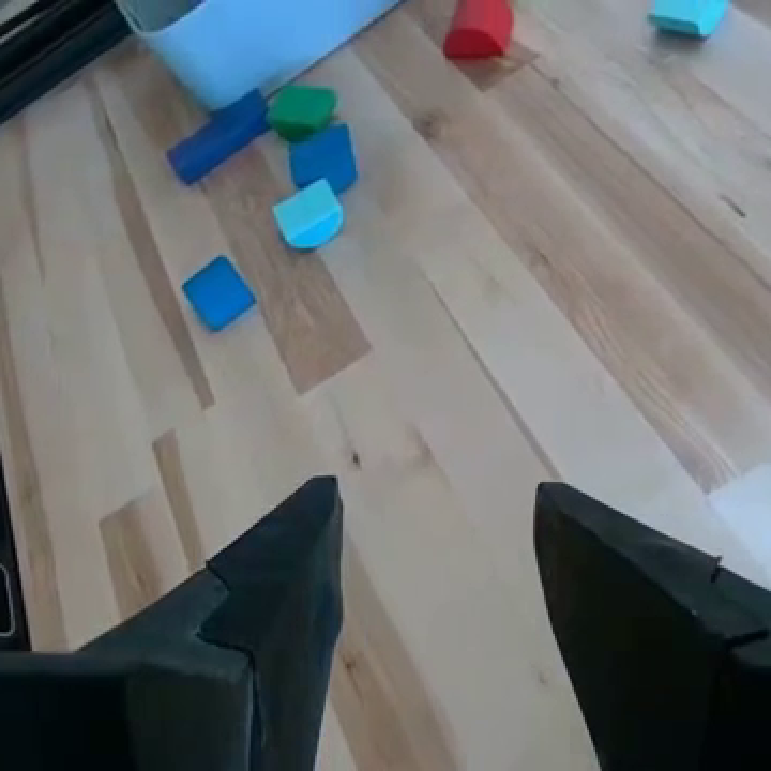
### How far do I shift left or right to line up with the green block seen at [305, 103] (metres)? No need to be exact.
Roughly 0.05 metres to the left.

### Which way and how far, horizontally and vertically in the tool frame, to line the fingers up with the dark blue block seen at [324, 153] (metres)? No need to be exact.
It's 0.04 metres to the left and 0.04 metres up.

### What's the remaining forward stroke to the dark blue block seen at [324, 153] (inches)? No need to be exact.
13 inches along the approach axis.

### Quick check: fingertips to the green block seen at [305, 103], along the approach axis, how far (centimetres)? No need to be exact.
Still 37 centimetres.

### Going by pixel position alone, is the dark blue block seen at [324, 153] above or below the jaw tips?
In the photo, the dark blue block seen at [324, 153] is above the jaw tips.

